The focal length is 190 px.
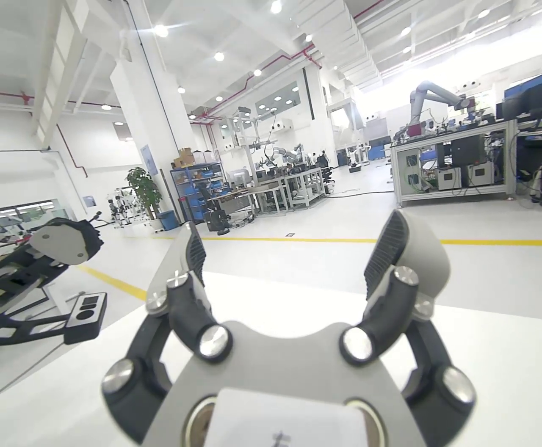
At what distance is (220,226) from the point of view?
3944 millimetres

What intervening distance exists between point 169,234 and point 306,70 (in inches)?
260.59

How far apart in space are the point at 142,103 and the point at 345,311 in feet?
18.844

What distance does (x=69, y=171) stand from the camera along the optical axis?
16.952 ft

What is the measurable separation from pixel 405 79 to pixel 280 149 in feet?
17.647

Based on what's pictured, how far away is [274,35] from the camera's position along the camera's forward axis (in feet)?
14.799

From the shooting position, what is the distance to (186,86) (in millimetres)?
5627

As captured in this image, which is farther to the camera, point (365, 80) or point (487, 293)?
point (365, 80)

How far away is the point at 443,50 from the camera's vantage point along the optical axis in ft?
18.393

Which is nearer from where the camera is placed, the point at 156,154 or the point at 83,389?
the point at 83,389

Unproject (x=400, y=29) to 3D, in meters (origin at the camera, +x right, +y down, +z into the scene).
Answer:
(3.052, -4.839, 5.070)

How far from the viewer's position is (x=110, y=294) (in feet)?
7.409

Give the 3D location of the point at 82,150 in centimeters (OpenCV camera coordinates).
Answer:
(-582.8, -168.0, 535.5)

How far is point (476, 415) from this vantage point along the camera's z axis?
21.9 centimetres

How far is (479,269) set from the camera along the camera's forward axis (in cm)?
138.0

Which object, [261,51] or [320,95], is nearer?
[261,51]

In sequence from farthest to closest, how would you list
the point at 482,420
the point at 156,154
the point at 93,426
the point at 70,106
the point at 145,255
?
the point at 70,106 → the point at 156,154 → the point at 145,255 → the point at 93,426 → the point at 482,420

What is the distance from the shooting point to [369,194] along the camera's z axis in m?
4.132

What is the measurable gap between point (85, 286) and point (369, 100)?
8449 mm

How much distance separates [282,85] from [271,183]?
442.8 centimetres

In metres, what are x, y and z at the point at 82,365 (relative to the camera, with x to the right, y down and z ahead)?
(-0.464, 0.354, 0.423)

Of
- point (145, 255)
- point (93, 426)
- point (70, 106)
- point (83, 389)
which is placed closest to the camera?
point (93, 426)

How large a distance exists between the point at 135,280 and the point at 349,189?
4.581m
